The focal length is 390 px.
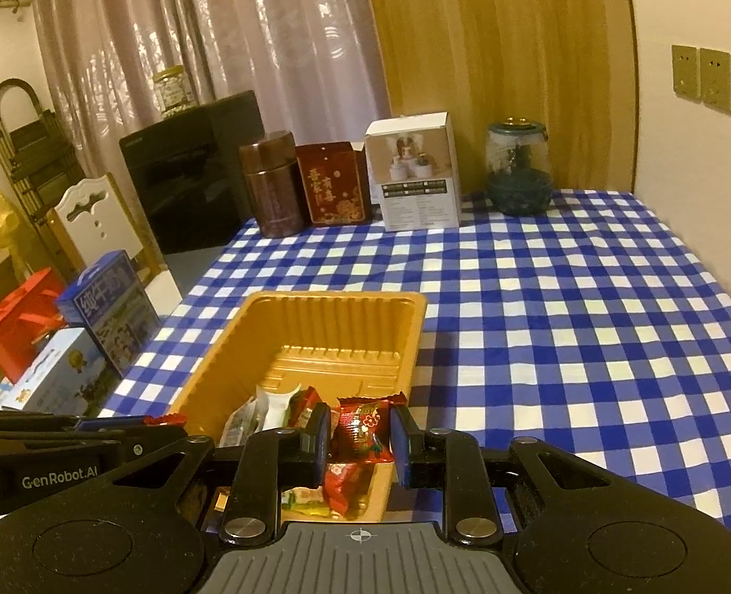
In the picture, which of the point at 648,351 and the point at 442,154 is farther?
the point at 442,154

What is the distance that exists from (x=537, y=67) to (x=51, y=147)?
2377 mm

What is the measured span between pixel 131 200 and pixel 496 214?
1900mm

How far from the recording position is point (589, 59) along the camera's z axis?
56.3cm

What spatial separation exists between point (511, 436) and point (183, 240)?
39.49 inches

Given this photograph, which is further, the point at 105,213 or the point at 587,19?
the point at 105,213

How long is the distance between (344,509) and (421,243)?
1.503 feet

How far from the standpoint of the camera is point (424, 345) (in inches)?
17.45

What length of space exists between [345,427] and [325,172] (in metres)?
0.62

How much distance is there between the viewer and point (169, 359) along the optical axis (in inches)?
19.45

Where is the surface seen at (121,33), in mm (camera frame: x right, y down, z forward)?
(-1152, -1288, 1303)

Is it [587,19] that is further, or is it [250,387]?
[587,19]

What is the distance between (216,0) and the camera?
4.050 feet

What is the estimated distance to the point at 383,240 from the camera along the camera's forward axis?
26.59 inches

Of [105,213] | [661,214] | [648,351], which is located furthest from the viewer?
[105,213]

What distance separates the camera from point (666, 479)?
23.5 centimetres

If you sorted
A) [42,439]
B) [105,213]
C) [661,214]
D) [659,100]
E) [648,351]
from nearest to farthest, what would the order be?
[42,439] < [648,351] < [659,100] < [661,214] < [105,213]

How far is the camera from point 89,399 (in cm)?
75.3

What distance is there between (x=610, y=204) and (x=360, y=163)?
494 mm

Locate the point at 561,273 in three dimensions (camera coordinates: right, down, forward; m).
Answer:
(0.275, -0.035, 0.506)

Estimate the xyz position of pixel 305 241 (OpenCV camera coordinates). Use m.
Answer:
(-0.110, -0.103, 0.722)

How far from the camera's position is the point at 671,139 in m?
0.50

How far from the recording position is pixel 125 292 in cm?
91.8
